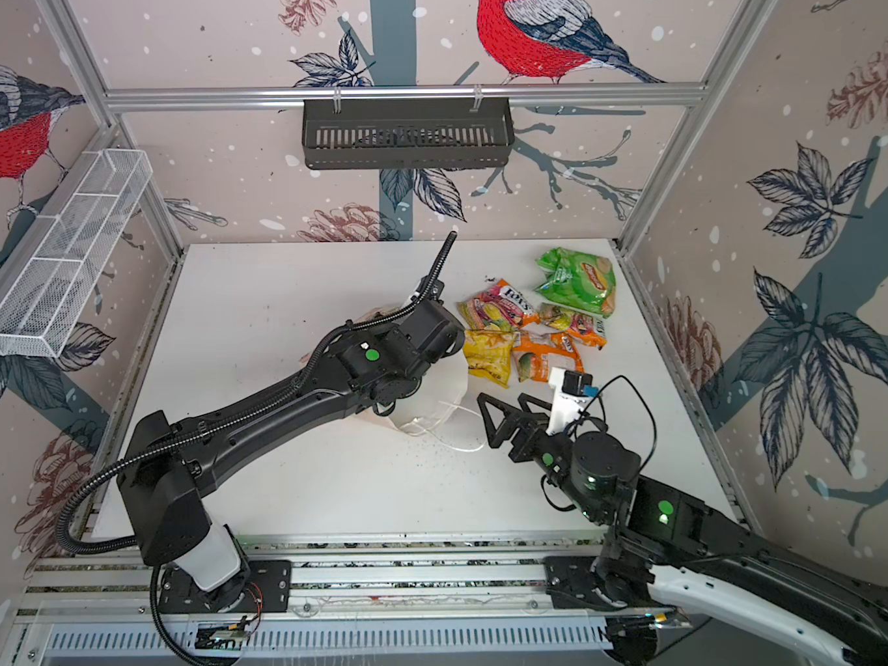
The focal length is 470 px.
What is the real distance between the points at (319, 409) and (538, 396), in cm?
63.0
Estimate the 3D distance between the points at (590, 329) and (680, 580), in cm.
47.6
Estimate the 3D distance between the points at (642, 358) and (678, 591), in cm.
51.9
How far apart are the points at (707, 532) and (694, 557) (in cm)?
3.3
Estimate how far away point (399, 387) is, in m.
0.54
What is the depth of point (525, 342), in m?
1.00
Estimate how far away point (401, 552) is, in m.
0.81
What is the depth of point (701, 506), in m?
0.55
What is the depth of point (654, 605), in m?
0.72
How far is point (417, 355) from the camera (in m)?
0.56
